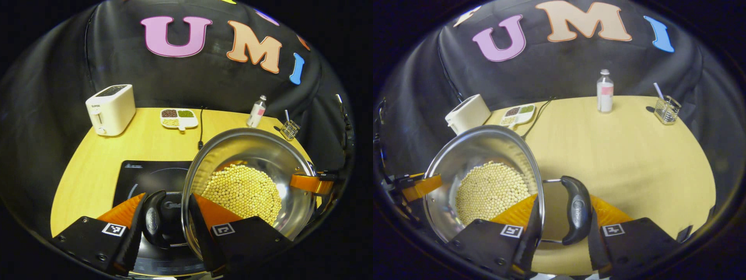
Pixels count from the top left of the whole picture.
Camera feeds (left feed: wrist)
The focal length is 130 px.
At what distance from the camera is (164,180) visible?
242 mm

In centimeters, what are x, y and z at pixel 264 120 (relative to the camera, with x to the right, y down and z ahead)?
(47.5, -13.0, 63.6)

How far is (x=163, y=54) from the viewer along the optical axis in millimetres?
428

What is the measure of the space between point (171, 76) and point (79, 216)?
70.2 centimetres

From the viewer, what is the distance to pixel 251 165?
0.218m

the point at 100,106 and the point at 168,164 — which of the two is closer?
the point at 168,164

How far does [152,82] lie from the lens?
54.3 centimetres

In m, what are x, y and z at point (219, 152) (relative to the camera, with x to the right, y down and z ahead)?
(0.052, 0.023, 0.191)

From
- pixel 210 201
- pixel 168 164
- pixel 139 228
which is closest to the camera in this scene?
pixel 139 228

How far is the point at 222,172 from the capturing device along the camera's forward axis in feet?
0.668

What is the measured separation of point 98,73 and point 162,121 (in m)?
0.455

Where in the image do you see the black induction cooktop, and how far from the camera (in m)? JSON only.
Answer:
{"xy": [150, 175], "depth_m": 0.253}

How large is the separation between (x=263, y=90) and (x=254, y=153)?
1.896 ft

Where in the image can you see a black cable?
(201, 128)

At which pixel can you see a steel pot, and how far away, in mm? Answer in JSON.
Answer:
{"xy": [254, 151], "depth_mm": 213}

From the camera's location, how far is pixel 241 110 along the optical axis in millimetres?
671

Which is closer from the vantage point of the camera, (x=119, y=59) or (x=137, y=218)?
(x=137, y=218)

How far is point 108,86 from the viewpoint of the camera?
0.496 metres

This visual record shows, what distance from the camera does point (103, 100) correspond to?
0.307m

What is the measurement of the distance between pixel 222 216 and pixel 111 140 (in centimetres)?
43.9

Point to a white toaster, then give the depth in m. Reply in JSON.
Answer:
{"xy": [110, 108], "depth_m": 0.331}
